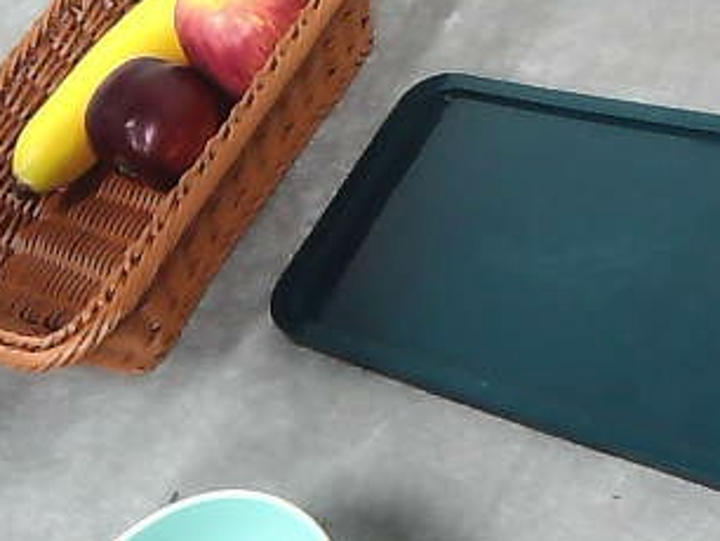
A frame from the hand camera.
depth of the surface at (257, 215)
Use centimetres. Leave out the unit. 55.9
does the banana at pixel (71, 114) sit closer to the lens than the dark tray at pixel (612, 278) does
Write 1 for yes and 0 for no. 0
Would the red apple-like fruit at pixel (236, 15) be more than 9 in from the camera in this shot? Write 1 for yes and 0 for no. 1
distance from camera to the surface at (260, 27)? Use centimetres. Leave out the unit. 53.8
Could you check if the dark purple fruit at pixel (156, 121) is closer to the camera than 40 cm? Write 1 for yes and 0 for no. 0
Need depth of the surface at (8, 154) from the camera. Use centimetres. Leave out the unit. 61.4
